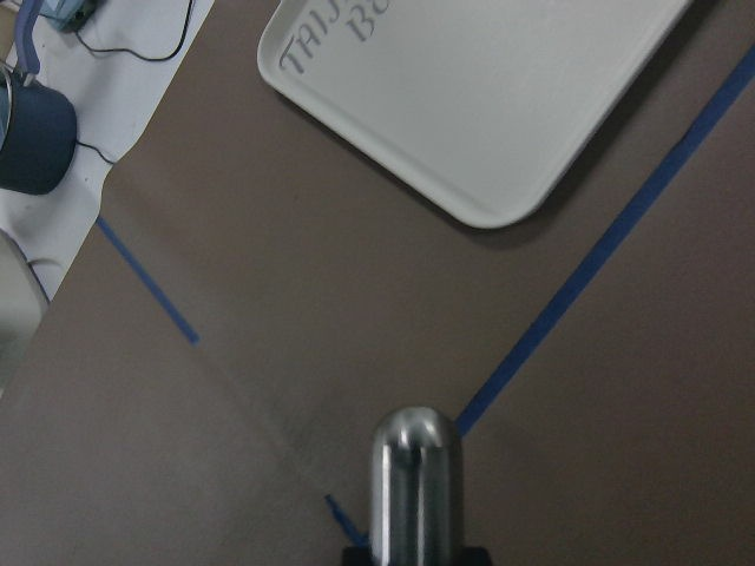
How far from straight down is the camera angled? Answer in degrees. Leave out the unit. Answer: 32
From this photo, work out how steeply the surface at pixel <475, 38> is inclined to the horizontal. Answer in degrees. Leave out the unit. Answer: 1
